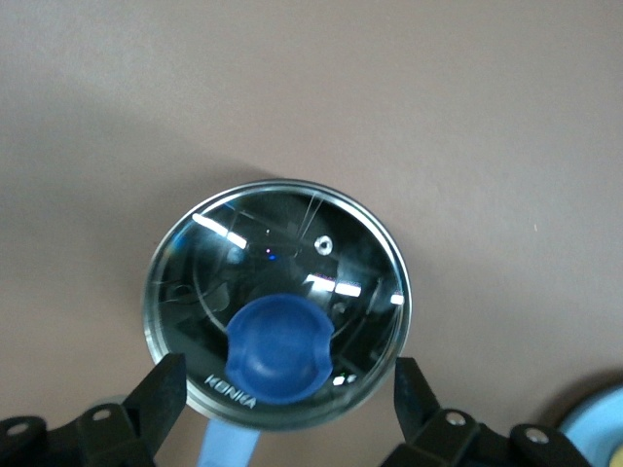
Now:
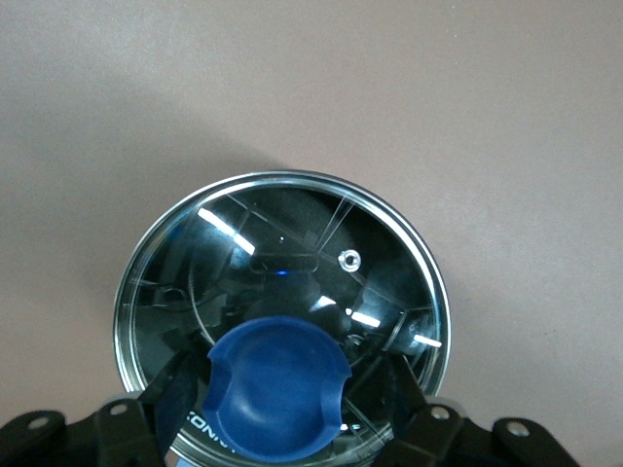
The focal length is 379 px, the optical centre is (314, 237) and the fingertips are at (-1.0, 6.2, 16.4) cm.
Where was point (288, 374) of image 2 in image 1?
[287, 338]
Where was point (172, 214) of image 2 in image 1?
[177, 227]
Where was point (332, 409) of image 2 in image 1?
[323, 358]
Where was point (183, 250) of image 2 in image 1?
[185, 252]
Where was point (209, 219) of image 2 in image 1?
[204, 223]
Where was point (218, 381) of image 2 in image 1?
[236, 349]
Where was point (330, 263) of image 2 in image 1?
[311, 247]
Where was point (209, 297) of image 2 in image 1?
[213, 287]
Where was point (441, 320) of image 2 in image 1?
[402, 284]
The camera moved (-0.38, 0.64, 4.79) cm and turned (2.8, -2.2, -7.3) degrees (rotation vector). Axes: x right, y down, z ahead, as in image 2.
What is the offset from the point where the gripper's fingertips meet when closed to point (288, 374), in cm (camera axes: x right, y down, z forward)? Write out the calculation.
In image 1: (287, 338)
Lens distortion: small
Without the rotation = (287, 338) rotated by (-2.8, 2.2, 7.3) degrees = (287, 354)
Disparity in y = 354 - 374 = -20 px
Pixels from centre = 354 - 237 = 117 px
Depth = (focal length * move down - pixels from centre * move ahead) / disparity = (379 * 0.64 - 117 * 4.79) / (-20) = (242.56 - 560.43) / (-20) = -317.87 / (-20) = 15.9 cm
Right of the camera = (x - centre x) * depth / focal length = (288 - 314) * 15.9 / 379 = -1.1 cm
Down from the camera = (y - centre y) * depth / focal length = (374 - 237) * 15.9 / 379 = 5.7 cm
From the fingertips = (right, down, depth) - fingertips = (-1.1, 5.7, 15.9) - (-1.0, 6.2, 16.4) = (-0.1, -0.5, -0.5) cm
Is that point where the fingertips would close? yes
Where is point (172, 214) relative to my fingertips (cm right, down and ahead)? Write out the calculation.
In image 1: (177, 227)
Lens distortion: small
Without the rotation = (177, 227) rotated by (-2.8, 2.2, 7.3) degrees = (195, 229)
Disparity in x = 195 - 172 = 23 px
Pixels from centre = 195 - 314 = -119 px
Depth = (focal length * move right - pixels from centre * move ahead) / disparity = (379 * (-0.38) - (-119) * 4.79) / 23 = (-144.02 - (-570.01)) / 23 = 425.99 / 23 = 18.5 cm
Right of the camera = (x - centre x) * depth / focal length = (172 - 314) * 18.5 / 379 = -6.9 cm
Down from the camera = (y - centre y) * depth / focal length = (214 - 237) * 18.5 / 379 = -1.1 cm
From the fingertips = (right, down, depth) - fingertips = (-6.9, -1.1, 18.5) - (-1.0, 6.2, 16.4) = (-5.9, -7.3, 2.1) cm
Is that point where the fingertips would close? no
